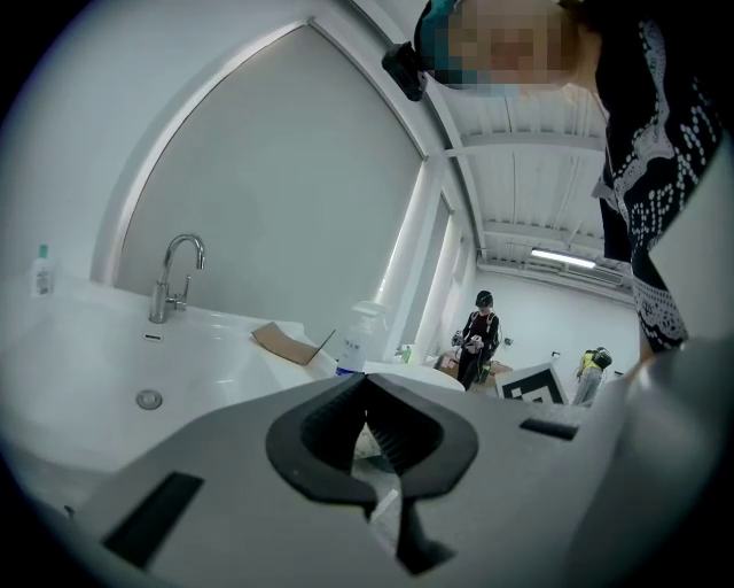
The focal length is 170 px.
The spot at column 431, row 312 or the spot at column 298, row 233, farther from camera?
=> the spot at column 431, row 312
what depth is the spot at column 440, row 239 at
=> 2.11 meters
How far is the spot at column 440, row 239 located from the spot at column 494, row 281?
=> 2.17 meters
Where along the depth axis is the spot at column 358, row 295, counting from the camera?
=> 1.27 meters
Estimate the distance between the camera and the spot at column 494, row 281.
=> 3.23 meters
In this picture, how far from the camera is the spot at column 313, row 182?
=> 0.79 meters
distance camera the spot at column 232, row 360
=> 0.39 meters
